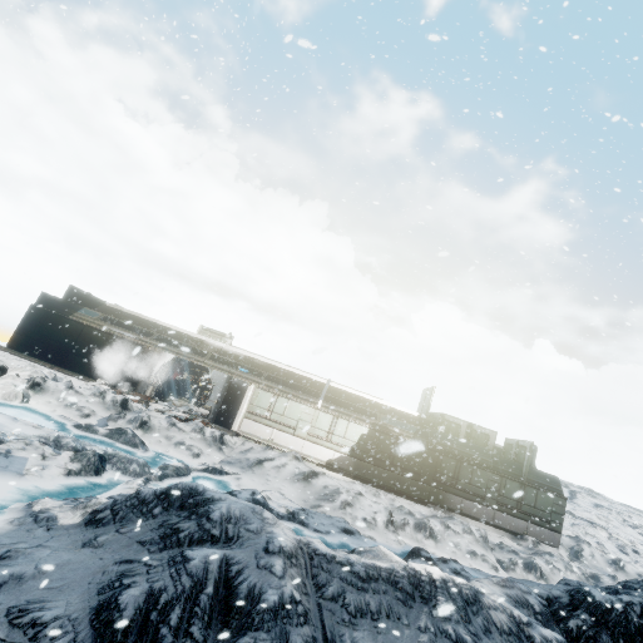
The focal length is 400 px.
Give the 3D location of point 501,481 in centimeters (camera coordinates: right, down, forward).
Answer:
(989, 876, 2178)

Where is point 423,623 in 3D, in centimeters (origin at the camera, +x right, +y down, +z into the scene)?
(169, 494, 675)

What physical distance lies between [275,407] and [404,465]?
7.77 m

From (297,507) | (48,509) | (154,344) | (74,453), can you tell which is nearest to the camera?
(48,509)

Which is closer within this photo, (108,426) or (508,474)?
(108,426)

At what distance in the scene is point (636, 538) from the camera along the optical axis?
1249 inches

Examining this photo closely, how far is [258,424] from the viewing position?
22856 millimetres

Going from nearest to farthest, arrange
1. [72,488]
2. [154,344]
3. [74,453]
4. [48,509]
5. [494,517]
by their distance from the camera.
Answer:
[48,509] → [72,488] → [74,453] → [494,517] → [154,344]

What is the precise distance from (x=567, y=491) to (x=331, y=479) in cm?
3615

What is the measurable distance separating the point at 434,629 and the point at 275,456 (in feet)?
45.3

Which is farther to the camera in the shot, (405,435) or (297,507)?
(405,435)

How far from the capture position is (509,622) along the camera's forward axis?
8010 millimetres

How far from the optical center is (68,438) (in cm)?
1269

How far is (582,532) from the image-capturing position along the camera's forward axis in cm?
2755

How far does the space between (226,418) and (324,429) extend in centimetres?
551

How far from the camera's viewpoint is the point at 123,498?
27.6 feet

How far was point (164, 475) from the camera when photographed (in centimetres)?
1375

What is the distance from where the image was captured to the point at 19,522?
780cm

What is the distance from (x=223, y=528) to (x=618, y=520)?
42347 millimetres

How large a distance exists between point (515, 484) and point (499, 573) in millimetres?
6603

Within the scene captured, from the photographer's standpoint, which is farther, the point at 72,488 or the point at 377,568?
the point at 72,488

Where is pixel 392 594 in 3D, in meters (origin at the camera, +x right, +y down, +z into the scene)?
(1.26, 4.72, 7.13)

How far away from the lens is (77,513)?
8.11 meters
